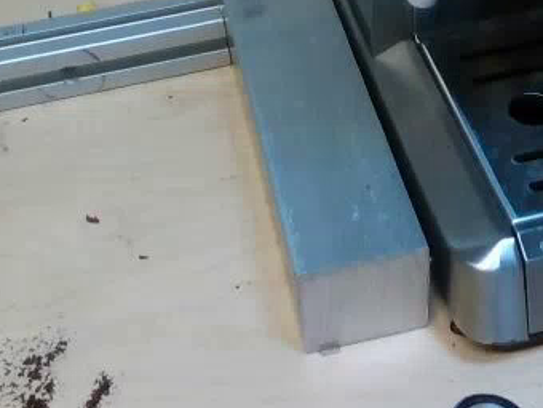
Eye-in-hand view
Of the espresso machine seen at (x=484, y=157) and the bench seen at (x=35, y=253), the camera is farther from the bench.
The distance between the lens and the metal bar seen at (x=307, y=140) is 39.7 cm.
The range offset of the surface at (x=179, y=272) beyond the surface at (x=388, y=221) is 6.0 cm.
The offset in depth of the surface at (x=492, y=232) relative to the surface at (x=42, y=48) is -14.5 cm.
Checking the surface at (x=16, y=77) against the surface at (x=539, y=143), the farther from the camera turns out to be the surface at (x=16, y=77).
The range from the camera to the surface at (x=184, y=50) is 50.3 cm.
